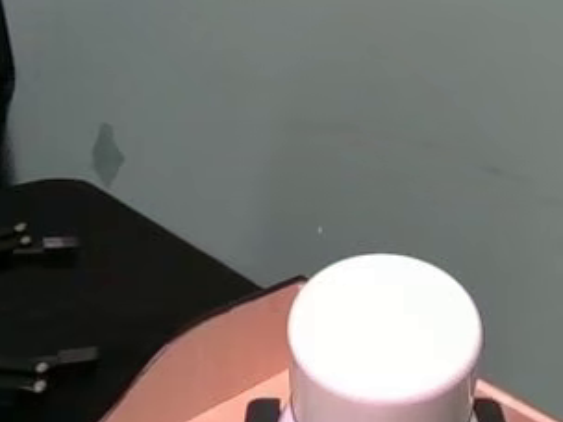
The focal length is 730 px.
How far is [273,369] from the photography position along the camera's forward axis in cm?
40.6

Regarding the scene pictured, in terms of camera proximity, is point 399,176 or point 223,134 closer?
point 399,176

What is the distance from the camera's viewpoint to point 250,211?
2.188 ft

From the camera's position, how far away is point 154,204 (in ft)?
2.60

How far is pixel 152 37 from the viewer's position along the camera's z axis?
0.71 metres

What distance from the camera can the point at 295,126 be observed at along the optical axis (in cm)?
59.2

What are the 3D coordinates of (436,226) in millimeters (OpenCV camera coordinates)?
(109, 11, 508)

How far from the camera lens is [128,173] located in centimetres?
81.6

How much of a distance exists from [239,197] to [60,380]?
32.9 cm

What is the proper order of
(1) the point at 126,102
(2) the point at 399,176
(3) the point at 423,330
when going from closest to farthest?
(3) the point at 423,330 < (2) the point at 399,176 < (1) the point at 126,102

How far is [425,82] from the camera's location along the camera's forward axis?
19.04 inches

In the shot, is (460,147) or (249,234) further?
(249,234)

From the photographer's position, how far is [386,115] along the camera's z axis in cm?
51.7

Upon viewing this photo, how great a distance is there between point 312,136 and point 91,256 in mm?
268

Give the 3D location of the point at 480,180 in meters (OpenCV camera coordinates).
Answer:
(0.131, -0.020, 0.470)

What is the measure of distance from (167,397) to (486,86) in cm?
26.4

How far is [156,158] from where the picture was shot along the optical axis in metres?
0.77

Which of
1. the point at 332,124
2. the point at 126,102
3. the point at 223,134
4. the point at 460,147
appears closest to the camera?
the point at 460,147

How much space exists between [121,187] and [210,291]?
0.23 m

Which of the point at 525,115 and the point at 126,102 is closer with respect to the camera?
the point at 525,115

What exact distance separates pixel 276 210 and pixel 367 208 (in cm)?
10.9

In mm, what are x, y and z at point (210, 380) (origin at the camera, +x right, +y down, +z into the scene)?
(-36, 86, 375)

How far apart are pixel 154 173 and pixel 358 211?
0.949ft
